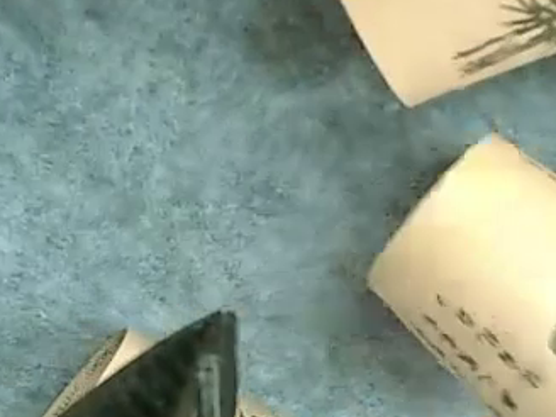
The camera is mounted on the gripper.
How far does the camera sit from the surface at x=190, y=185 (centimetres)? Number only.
24.1
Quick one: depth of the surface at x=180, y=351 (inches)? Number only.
4.6
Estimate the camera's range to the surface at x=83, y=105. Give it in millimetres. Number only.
229
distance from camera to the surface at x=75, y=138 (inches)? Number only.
9.2
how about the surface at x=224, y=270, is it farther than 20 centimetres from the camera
yep
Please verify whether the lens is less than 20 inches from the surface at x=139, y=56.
yep
